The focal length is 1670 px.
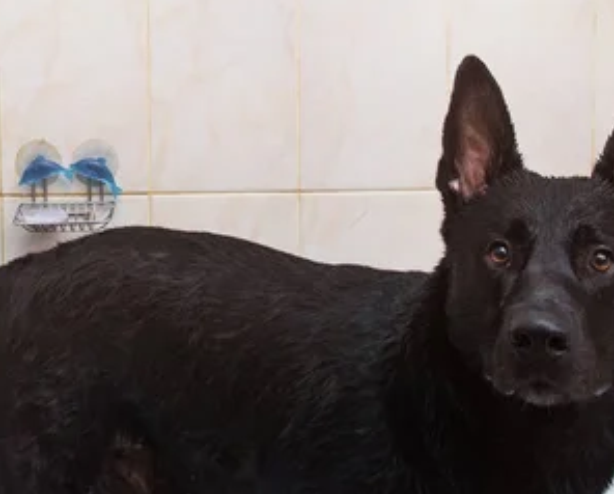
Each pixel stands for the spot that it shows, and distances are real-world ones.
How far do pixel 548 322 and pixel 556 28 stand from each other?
104cm

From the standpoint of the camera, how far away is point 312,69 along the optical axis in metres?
2.53

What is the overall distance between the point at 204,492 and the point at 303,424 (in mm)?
225

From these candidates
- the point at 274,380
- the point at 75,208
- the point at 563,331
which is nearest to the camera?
the point at 563,331

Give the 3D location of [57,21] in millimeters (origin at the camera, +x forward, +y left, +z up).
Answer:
(2505, 378, 340)

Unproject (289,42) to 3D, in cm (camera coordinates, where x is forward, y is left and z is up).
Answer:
(252, 3, 31)

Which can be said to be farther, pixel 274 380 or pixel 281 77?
pixel 281 77

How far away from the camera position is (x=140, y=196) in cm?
255

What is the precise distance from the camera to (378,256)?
2.59 metres

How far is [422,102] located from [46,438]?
32.7 inches

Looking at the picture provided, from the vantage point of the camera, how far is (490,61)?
8.36ft

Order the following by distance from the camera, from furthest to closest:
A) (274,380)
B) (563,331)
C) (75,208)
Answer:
(75,208)
(274,380)
(563,331)

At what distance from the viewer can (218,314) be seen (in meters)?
1.98

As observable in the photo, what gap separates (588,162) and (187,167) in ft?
2.02

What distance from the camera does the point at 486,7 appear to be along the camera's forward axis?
253cm

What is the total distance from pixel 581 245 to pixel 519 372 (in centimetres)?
16

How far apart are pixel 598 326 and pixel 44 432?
0.74m

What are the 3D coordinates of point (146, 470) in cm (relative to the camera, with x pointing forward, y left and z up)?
(213, 20, -28)

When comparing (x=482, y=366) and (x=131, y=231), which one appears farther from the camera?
(x=131, y=231)

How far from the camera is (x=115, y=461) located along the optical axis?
212 centimetres

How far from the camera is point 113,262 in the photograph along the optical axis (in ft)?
6.92

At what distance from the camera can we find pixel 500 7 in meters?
2.53

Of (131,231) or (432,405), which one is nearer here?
(432,405)
